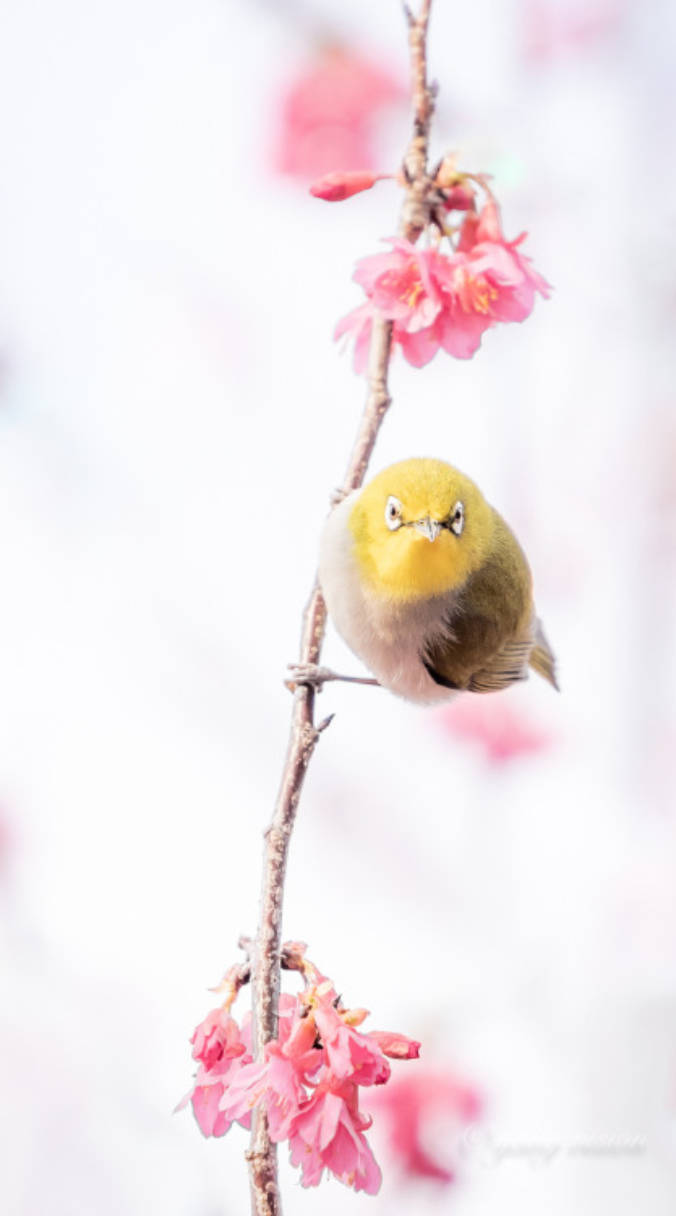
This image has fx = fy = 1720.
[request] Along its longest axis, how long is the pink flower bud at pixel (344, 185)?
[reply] ~18 mm
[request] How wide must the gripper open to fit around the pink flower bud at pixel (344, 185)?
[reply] ~5 mm
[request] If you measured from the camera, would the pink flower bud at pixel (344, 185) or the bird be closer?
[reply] the pink flower bud
